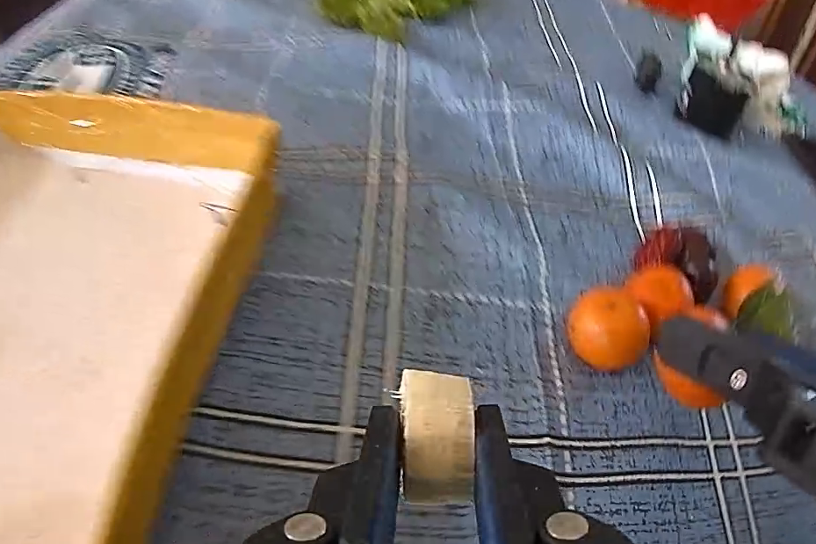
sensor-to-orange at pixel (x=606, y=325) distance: 213 mm
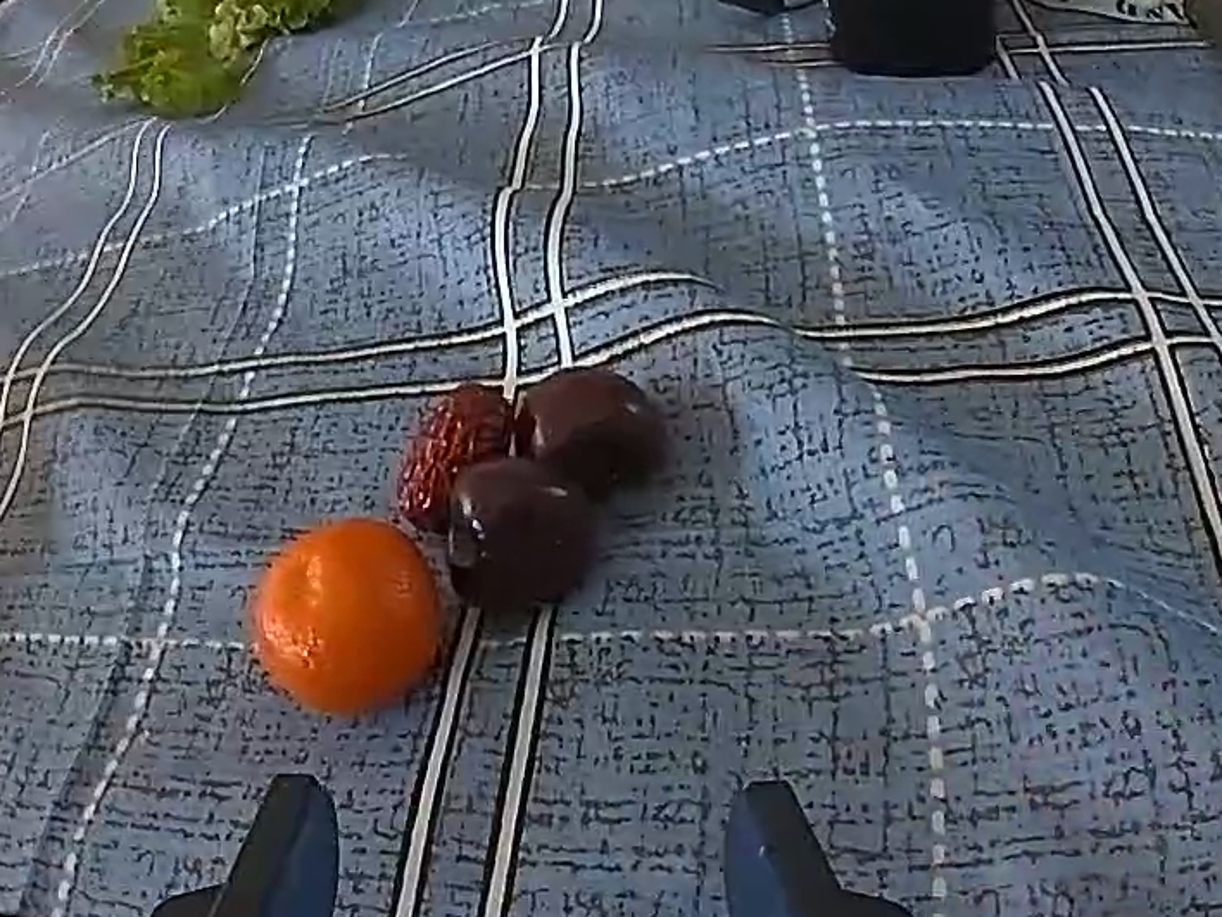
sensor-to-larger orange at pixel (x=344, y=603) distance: 182 mm
